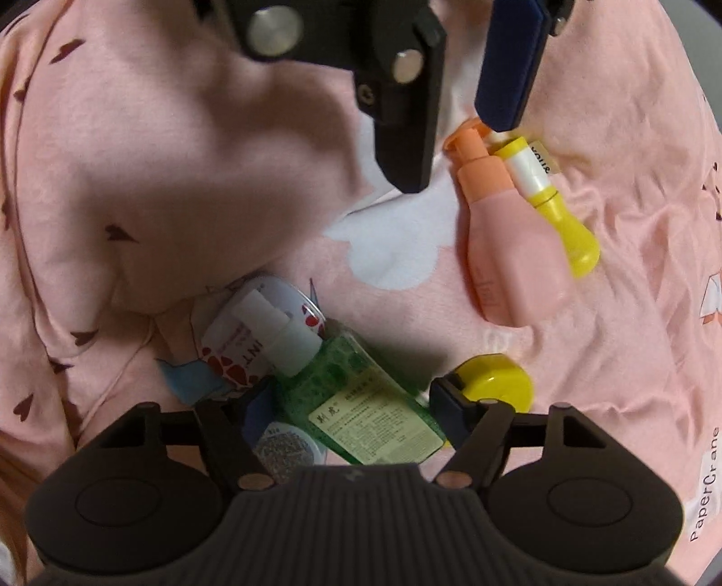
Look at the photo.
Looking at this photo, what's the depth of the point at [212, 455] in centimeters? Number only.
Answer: 6.7
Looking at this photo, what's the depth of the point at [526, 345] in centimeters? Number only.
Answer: 16.4
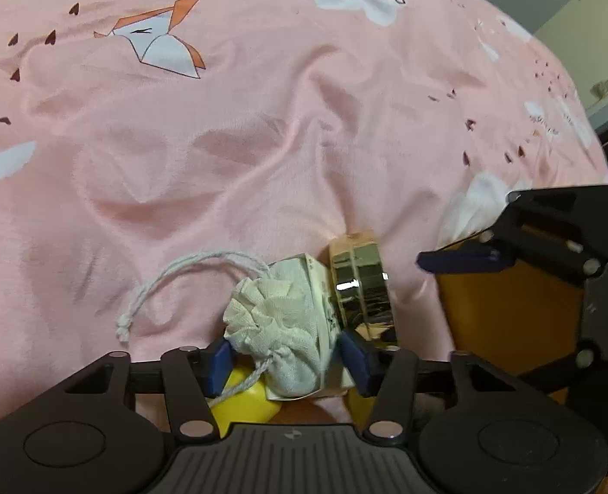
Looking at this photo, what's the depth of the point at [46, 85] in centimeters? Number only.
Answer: 14.6
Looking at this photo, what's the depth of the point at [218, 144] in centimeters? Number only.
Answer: 17.3
